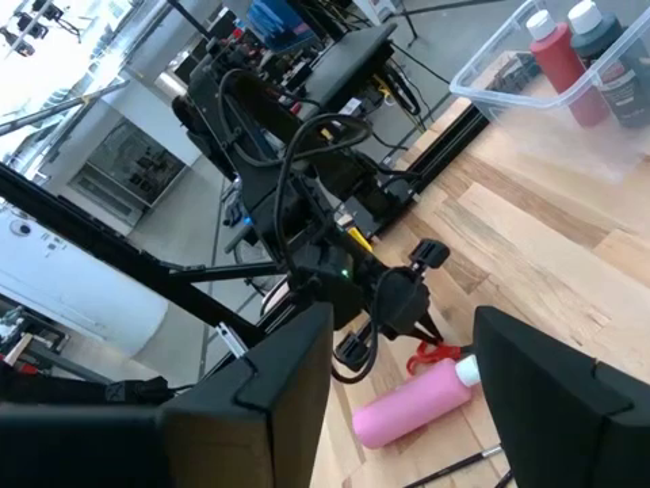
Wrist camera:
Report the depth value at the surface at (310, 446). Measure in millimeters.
85 mm
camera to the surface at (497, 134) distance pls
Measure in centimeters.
73.3 cm
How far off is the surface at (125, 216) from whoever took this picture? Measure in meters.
5.456 m
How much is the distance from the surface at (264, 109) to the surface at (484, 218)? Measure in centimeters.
34.5 cm
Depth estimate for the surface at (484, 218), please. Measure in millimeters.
626 mm
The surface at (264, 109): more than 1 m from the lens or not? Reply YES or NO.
NO
